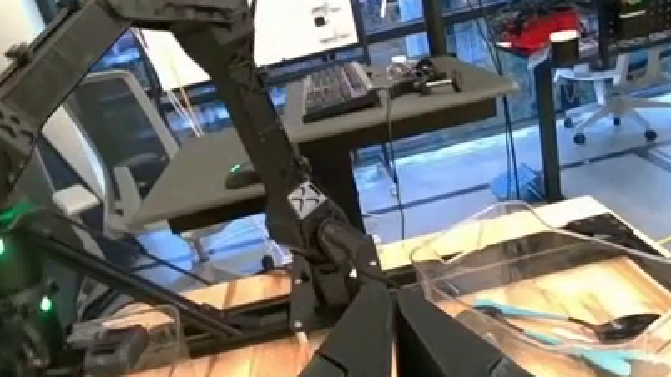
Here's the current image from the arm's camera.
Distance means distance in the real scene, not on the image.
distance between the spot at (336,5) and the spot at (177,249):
163.9cm
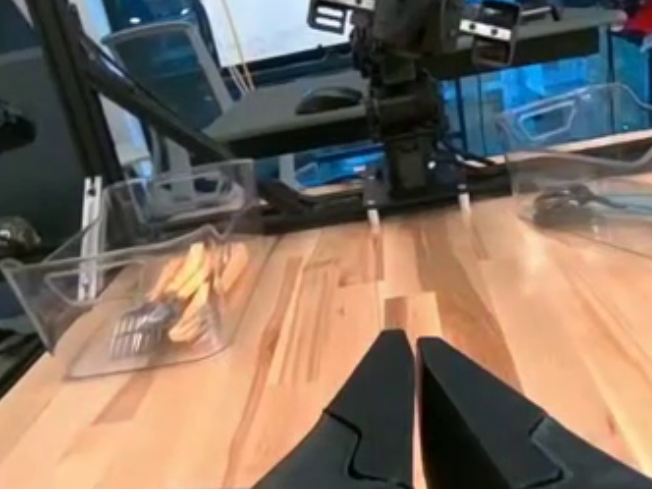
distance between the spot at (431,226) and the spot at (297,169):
55.0cm
